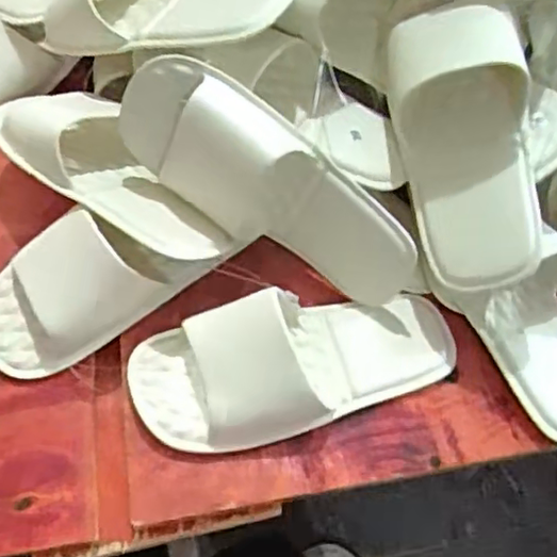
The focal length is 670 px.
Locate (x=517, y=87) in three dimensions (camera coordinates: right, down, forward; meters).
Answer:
(0.159, -0.127, 0.433)

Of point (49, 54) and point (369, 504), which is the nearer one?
point (49, 54)

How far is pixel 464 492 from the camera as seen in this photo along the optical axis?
910 mm

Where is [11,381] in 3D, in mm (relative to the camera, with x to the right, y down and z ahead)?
(-186, 72, 485)

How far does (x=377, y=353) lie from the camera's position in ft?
1.619

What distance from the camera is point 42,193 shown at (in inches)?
21.82

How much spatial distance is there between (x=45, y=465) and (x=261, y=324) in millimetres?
169

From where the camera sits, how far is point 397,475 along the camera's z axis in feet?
1.516

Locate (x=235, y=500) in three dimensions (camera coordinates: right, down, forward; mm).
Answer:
(-27, 146, 449)

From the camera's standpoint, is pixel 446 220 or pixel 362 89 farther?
pixel 362 89

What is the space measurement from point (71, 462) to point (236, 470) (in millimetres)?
109

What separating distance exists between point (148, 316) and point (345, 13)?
277mm

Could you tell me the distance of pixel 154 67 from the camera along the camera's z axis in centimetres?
46.4

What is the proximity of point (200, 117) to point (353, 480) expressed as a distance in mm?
271

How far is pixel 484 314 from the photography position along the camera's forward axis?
19.43 inches

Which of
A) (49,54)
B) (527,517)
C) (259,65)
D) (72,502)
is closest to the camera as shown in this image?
(72,502)

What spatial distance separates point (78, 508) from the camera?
17.58 inches

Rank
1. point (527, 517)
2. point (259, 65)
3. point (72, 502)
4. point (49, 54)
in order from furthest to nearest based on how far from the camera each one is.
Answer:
point (527, 517), point (49, 54), point (259, 65), point (72, 502)

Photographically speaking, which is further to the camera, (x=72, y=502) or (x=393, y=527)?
(x=393, y=527)

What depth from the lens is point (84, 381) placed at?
482 mm

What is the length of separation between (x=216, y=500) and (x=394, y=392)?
0.143m

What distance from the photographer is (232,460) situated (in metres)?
0.464
